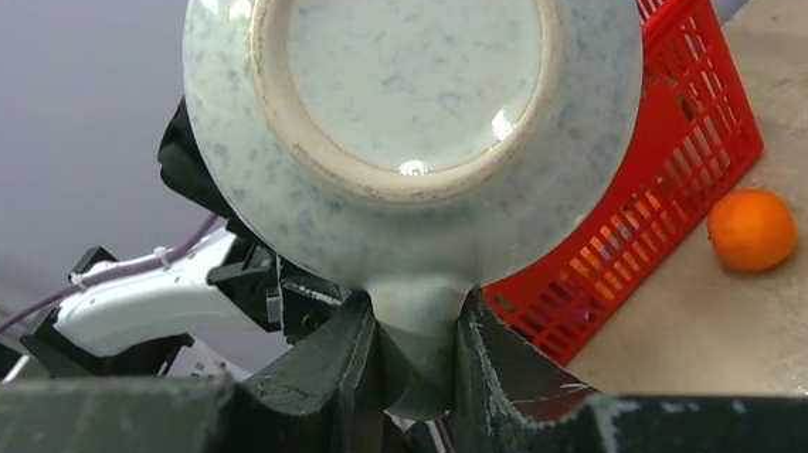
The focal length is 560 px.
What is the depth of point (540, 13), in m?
0.094
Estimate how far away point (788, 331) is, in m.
0.483
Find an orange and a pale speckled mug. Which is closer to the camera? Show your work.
Orange: pixel (750, 224), depth ≈ 49.8 cm
Pale speckled mug: pixel (414, 43), depth ≈ 9.4 cm
Compare the depths: 9.4 < 49.8
Closer: pale speckled mug
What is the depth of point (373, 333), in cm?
9.9
